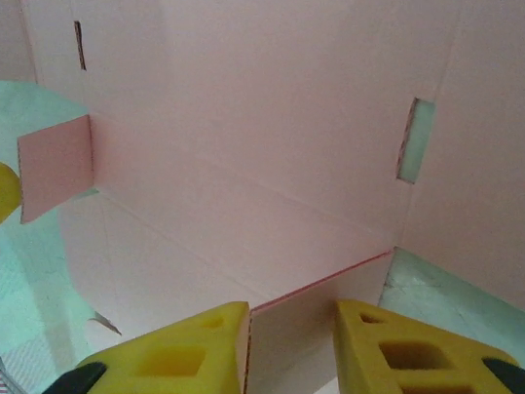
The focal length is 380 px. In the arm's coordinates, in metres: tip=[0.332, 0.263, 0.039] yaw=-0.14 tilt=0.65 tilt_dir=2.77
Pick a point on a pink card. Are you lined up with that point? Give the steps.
Pink card: pixel (56, 152)
Spot straight below the gripper: (290, 322)
Offset right in the picture: about -0.133 m
Offset up in the picture: about 0.023 m
Picture right, in the arm's axes = (cos(yaw), sin(yaw)) = (cos(-0.14), sin(-0.14)) = (0.990, -0.140)
Picture up, in the arm's axes = (-sin(yaw), cos(yaw)) = (0.140, 0.990)
Move = offset right * picture right + offset up * picture up = -0.133 * (0.990, -0.140) + 0.023 * (0.140, 0.990) = (-0.128, 0.041) m
Goal = tip + move = (0.332, 0.263) + (-0.128, 0.041) = (0.204, 0.304) m
Distance to move = sqrt((-0.128)^2 + 0.041^2) = 0.134 m
Lined up (within 0.02 m)? 0.134 >= 0.02, so no
